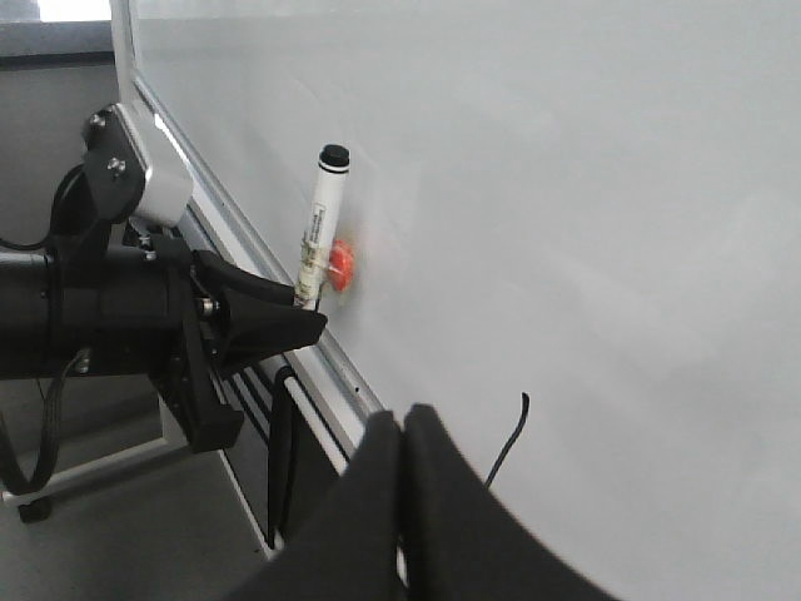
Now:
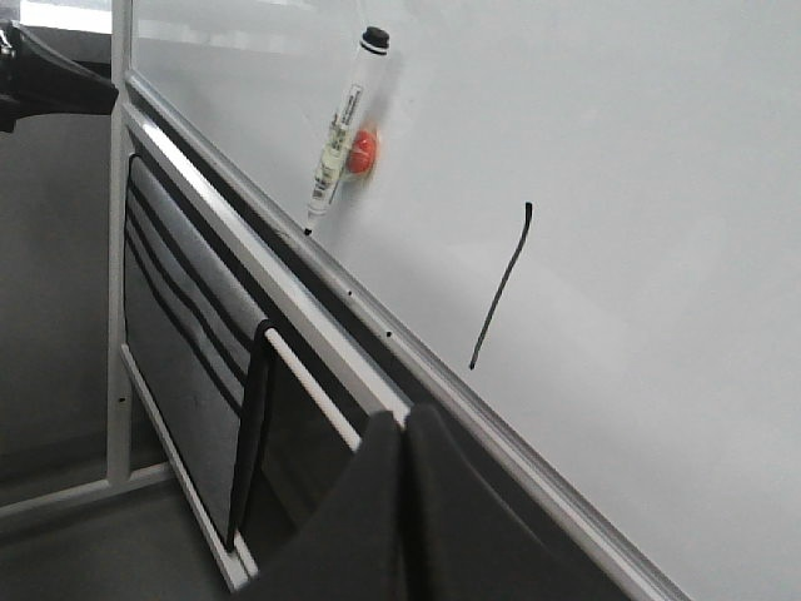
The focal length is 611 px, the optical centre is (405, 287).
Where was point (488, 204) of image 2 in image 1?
[485, 373]
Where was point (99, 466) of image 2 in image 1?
[157, 419]
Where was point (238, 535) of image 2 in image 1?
[277, 533]
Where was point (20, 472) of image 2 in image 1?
[84, 433]
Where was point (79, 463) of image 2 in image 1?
[137, 422]
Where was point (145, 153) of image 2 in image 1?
hidden
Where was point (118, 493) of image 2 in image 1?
[174, 449]
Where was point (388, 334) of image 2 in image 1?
hidden
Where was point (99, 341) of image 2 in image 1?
hidden
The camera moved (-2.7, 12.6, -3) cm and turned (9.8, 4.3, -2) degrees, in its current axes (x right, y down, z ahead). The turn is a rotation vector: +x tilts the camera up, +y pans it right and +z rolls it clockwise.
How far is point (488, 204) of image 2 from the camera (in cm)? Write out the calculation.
Same point in image 1: (485, 373)
Lens distortion: small
Corrected for the turn = (485, 373) rotated by (-9.8, -4.3, 2) degrees = (436, 484)
Disparity in y = 484 - 204 = 280 px
Pixels from centre = 484 - 287 = 197 px
Depth = (focal length * move down - pixels from centre * move ahead) / disparity = (611 * 12.6 - 197 * (-3)) / 280 = (7698.6 - (-591)) / 280 = 8289.6 / 280 = 29.6 cm
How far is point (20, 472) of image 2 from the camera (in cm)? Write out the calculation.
Same point in image 1: (84, 433)
Lens distortion: small
Corrected for the turn = (84, 433) rotated by (-9.8, -4.3, 2) degrees = (-6, 545)
Disparity in y = 545 - 472 = 73 px
Pixels from centre = 545 - 287 = 258 px
Depth = (focal length * move down - pixels from centre * move ahead) / disparity = (611 * 12.6 - 258 * (-3)) / 73 = (7698.6 - (-774)) / 73 = 8472.6 / 73 = 116.1 cm
